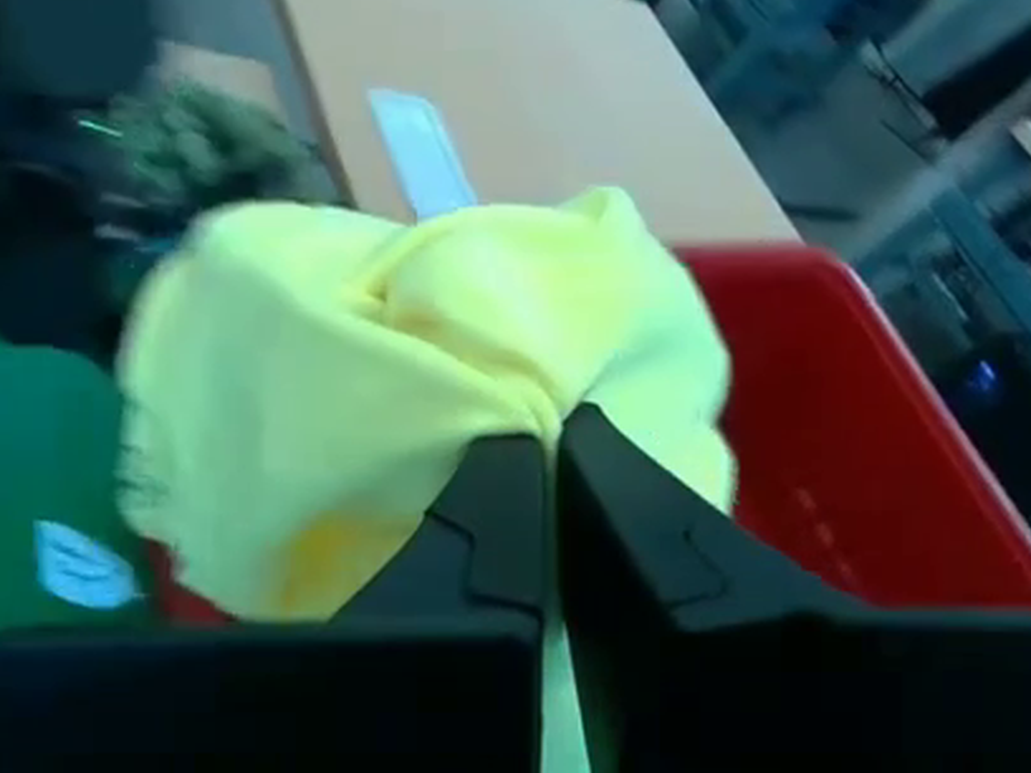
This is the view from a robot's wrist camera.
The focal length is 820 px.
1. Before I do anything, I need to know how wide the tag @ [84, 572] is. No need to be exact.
4 cm
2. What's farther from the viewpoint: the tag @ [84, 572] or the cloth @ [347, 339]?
the tag
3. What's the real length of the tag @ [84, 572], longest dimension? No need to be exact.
7 cm
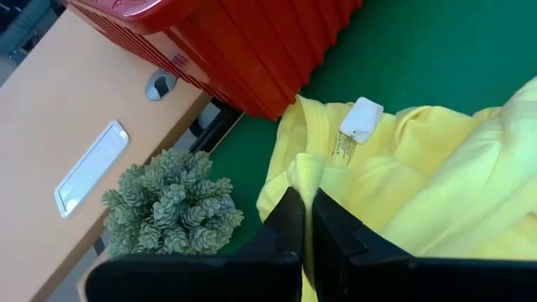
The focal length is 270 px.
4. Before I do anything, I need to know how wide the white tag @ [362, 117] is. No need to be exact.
3 cm
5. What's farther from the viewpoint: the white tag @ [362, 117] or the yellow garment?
the white tag
